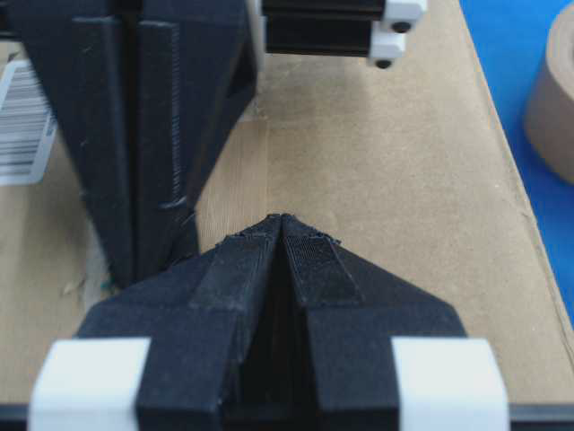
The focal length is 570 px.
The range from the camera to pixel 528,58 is 11.8 inches.
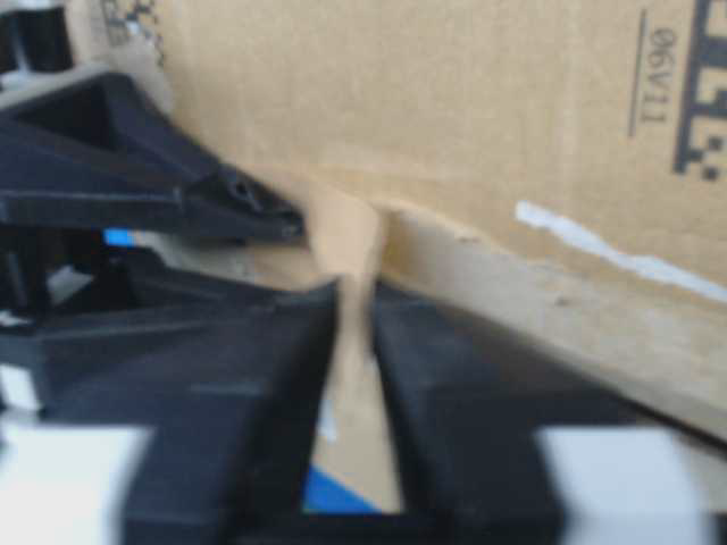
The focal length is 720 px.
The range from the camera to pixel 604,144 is 3.8 inches.
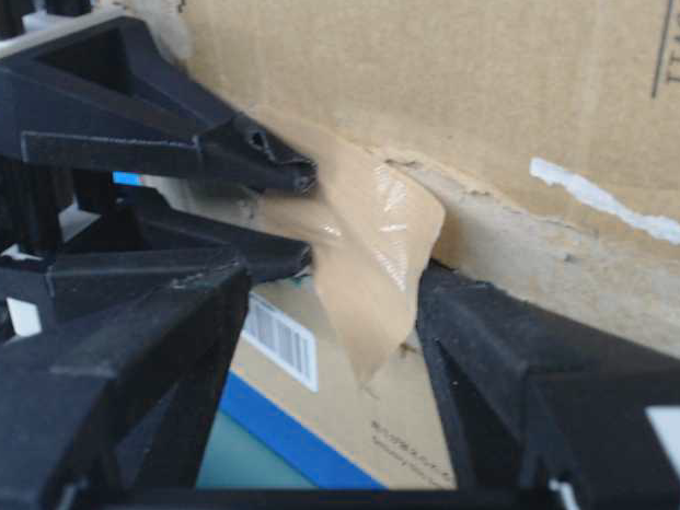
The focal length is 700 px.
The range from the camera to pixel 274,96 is 6.2 inches.
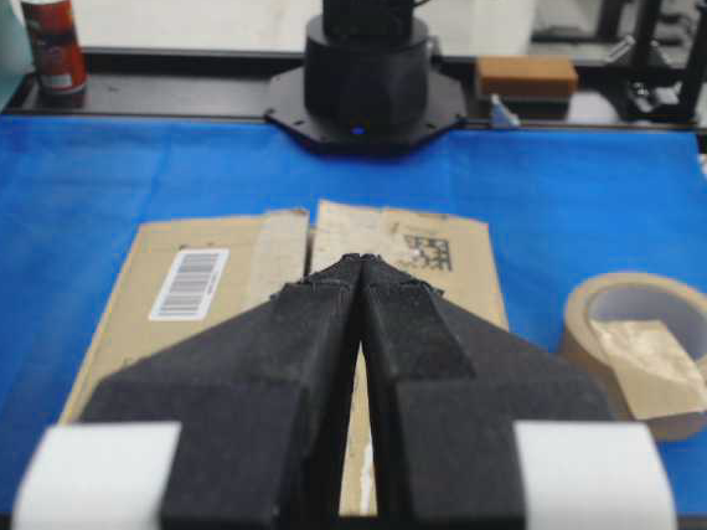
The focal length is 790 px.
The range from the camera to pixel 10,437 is 18.6 inches.
